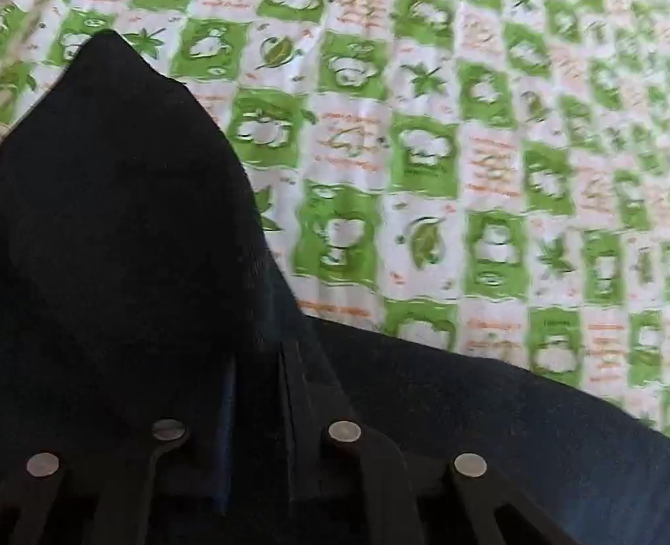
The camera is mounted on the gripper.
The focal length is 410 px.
**Question:** What is the distance between the camera and pixel (499, 384)?
1) 0.046 meters 2) 0.087 meters 3) 0.164 meters
**Answer:** 3

**Question:** Nearer to camera: pixel (382, 174), or pixel (146, 135)?
1) pixel (146, 135) 2) pixel (382, 174)
**Answer:** 1

**Question:** I want to know how far pixel (398, 181) is from the camera.
1) 0.285 meters 2) 0.197 meters
**Answer:** 2

**Question:** Could you tell me how far apart pixel (569, 329) and pixel (382, 174) really are?
1) 0.083 meters 2) 0.131 meters
**Answer:** 2

**Question:** In this picture, how far from the camera is pixel (582, 418)?
1) 0.109 meters 2) 0.071 meters 3) 0.046 meters 4) 0.168 meters
**Answer:** 4

